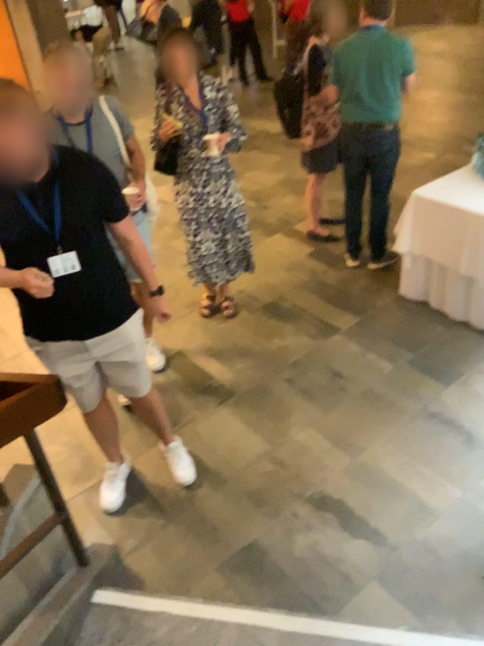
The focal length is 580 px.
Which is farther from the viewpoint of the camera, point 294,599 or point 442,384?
point 442,384

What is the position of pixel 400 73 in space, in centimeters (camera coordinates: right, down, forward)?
(95, -149, 341)

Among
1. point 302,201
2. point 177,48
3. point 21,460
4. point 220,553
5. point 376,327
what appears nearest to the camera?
point 21,460

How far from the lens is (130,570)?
233 cm

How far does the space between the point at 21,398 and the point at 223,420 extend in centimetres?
143

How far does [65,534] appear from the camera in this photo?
2277 mm

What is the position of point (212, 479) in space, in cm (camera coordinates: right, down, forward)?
(-14, 73, 270)

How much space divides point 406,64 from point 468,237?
110 centimetres

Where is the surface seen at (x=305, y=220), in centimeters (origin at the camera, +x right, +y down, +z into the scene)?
(51, -83, 463)

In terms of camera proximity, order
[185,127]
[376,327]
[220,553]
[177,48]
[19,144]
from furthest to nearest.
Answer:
[376,327] → [185,127] → [177,48] → [220,553] → [19,144]

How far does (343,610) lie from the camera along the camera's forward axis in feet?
6.97

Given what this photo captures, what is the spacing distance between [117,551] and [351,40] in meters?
3.08

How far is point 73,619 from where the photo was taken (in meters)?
2.04

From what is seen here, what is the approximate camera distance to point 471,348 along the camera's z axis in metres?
3.21

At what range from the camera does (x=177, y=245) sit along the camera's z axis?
4.90 metres

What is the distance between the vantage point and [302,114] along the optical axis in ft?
12.8

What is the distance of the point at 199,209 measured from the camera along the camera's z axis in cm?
346

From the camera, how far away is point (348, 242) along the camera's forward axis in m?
4.09

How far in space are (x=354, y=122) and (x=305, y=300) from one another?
3.86ft

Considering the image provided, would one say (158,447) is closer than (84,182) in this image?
No

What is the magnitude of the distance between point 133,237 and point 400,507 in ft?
5.17

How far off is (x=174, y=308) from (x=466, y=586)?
2438 mm

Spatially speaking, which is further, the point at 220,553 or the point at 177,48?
the point at 177,48
